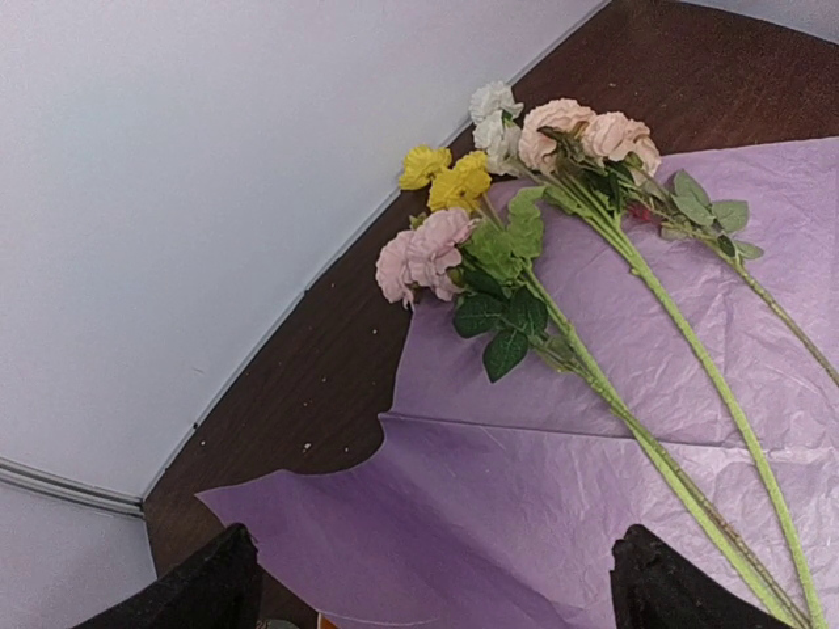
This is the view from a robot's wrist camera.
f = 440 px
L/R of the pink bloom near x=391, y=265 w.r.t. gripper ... left
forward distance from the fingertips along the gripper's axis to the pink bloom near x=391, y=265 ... 31.9 centimeters
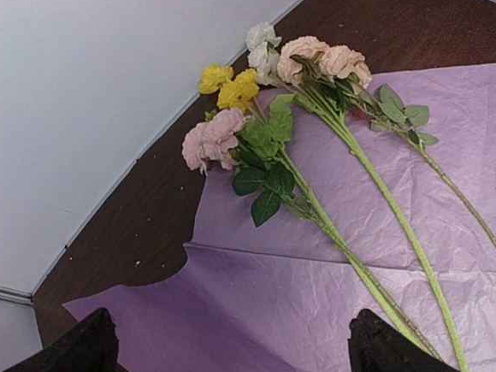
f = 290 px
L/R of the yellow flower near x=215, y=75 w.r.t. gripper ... left
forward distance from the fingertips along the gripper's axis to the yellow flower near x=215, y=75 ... 44.1 centimeters
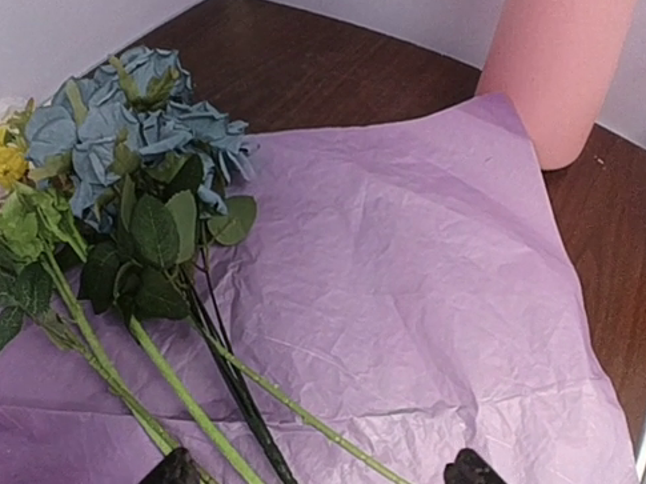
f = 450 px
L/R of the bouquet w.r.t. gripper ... left
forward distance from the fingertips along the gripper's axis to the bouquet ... 21.2 centimeters
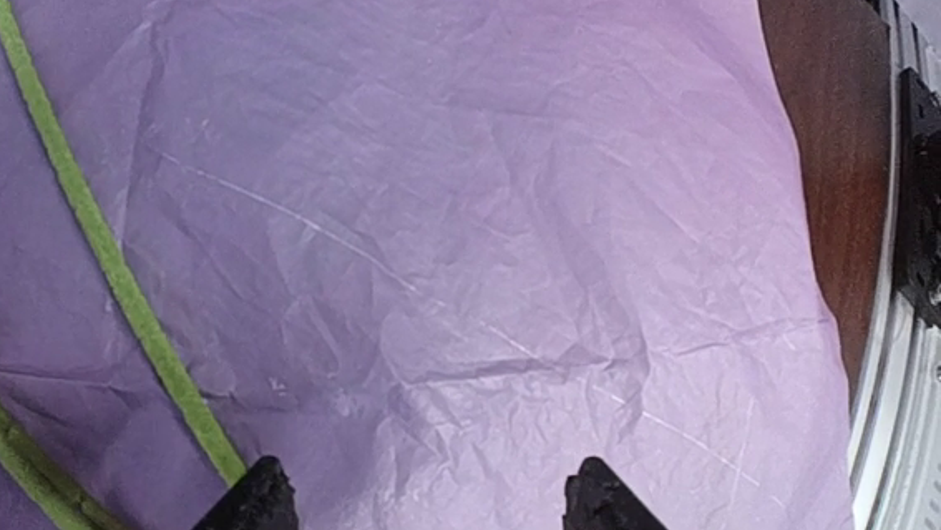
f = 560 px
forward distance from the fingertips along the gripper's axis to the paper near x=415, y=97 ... 11.8 centimeters
